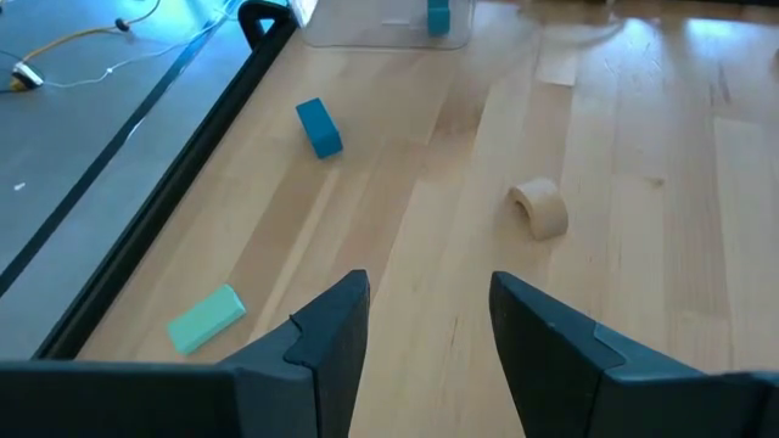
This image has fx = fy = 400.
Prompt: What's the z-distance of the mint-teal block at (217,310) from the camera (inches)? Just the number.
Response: 13.7

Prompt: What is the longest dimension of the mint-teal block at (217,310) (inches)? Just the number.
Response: 2.5

